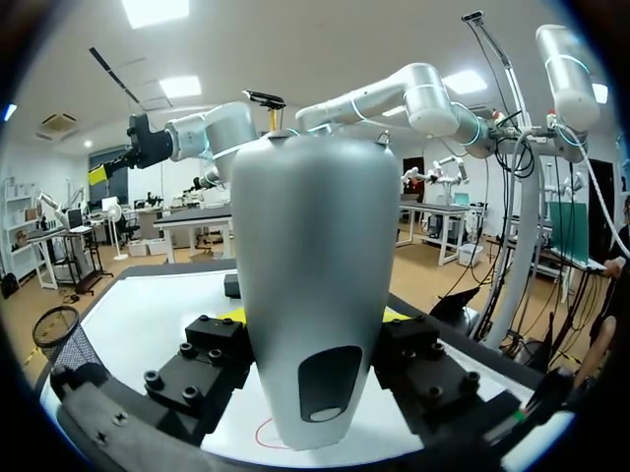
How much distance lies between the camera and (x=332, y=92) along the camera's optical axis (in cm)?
298.0

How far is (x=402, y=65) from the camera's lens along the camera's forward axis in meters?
1.880

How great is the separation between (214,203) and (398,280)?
12.435 ft

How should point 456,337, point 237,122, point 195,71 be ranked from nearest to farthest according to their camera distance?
point 456,337 < point 237,122 < point 195,71

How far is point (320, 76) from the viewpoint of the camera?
7.893 feet

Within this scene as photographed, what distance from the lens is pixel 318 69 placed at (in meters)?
2.210

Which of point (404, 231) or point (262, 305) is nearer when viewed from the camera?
point (262, 305)

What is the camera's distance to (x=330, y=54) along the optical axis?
183.8 centimetres

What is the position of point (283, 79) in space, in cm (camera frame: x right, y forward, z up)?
(-46.7, 245.3, 220.5)

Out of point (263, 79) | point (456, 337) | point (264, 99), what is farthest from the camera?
point (263, 79)

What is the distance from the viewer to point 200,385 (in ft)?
0.138

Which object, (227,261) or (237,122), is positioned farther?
(227,261)

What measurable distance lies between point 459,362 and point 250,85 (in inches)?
138.92

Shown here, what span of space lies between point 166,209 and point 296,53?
11.163 feet

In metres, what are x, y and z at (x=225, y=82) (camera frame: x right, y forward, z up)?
(-1.299, 2.275, 2.153)

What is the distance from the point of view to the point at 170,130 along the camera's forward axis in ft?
1.019

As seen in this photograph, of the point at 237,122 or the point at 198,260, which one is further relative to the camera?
the point at 198,260

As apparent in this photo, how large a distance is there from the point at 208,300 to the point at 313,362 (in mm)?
361

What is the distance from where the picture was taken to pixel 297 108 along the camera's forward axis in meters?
3.689

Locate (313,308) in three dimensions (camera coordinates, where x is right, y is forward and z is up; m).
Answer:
(0.000, 0.060, -0.024)

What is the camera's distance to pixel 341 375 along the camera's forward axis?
0.067m

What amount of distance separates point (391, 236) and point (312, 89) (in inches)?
142.73

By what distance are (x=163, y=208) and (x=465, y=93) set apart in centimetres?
570.2
